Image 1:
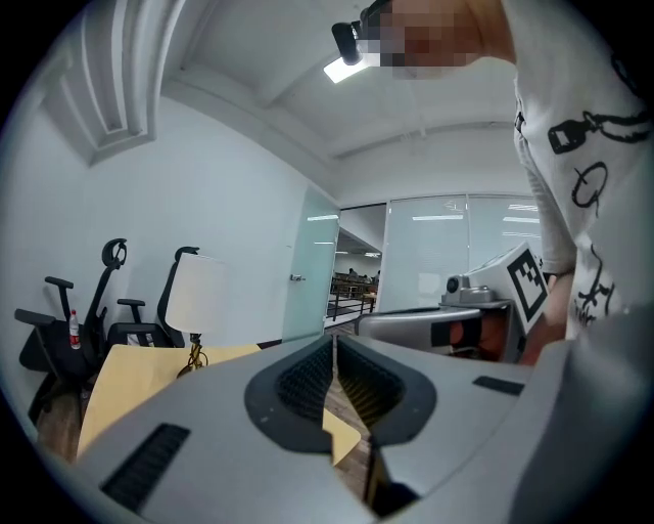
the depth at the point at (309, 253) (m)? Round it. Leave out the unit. 2.2
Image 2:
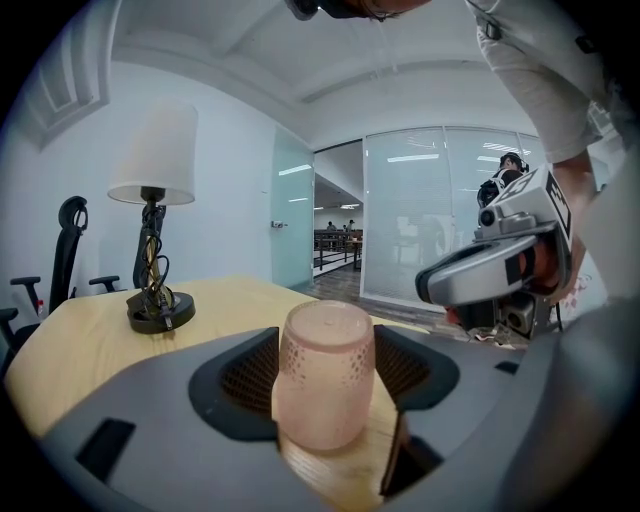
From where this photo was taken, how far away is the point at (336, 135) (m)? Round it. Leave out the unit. 2.0
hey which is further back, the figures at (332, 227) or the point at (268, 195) figures at (332, 227)
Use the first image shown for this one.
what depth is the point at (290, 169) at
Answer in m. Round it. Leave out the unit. 1.9
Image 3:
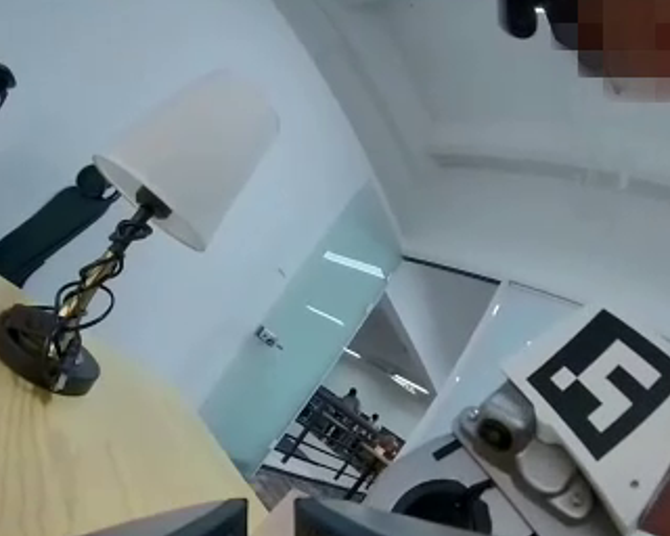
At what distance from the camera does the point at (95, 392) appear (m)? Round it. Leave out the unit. 0.3
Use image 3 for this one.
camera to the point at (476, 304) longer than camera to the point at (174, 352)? Yep
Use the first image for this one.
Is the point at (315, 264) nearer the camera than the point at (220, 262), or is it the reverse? point at (220, 262)
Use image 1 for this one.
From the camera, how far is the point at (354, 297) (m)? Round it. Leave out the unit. 3.9
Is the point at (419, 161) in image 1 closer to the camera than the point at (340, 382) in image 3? Yep
